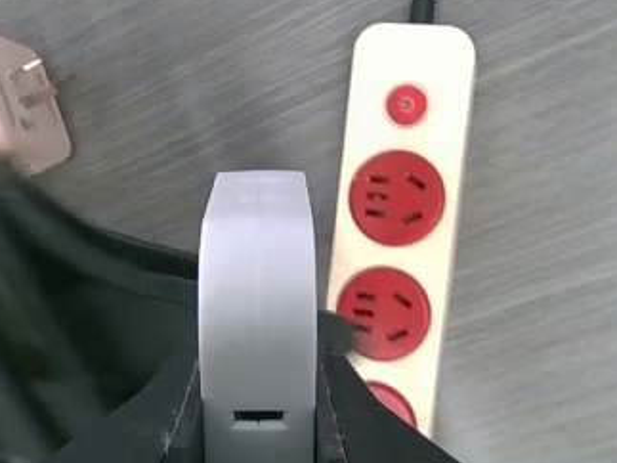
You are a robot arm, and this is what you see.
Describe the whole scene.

A cream power strip with red round sockets and a red button lies on a grey, streaky surface, with a black cable at its top end. A pale grey-white gripper part rises from the bottom in front of dark green and black material. Part of a pale pinkish-beige object shows at the upper left.

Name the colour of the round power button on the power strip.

The power button is red.

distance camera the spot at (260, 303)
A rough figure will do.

101mm

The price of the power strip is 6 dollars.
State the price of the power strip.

The power strip costs 6 dollars.

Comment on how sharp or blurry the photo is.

The photo is somewhat soft, with noticeable blur in the dark area at the lower left.

